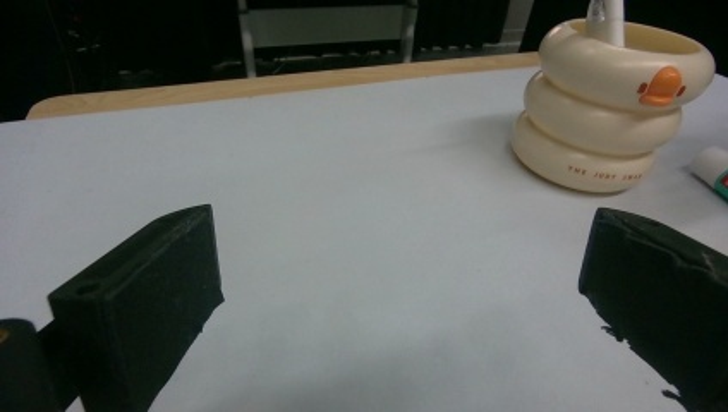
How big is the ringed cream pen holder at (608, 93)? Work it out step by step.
Actual size: about 13.0 cm
Edge pixels: (583, 190), (639, 24)
Size in pixels = sqrt((639 - 583)^2 + (190 - 24)^2) = 175 px
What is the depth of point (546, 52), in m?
0.25
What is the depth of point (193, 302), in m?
0.08
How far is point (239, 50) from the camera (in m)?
1.85
